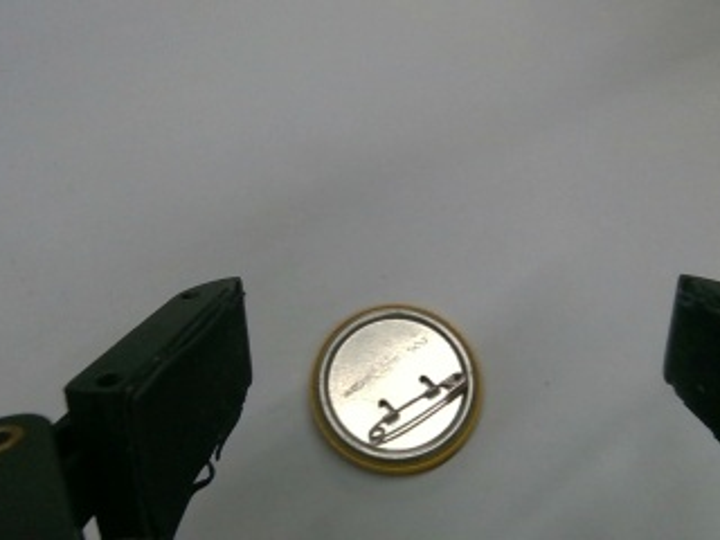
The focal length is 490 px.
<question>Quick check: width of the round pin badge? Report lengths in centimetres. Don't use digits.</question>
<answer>Five centimetres.</answer>
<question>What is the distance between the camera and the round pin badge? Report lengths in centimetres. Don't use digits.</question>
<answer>Thirteen centimetres.</answer>
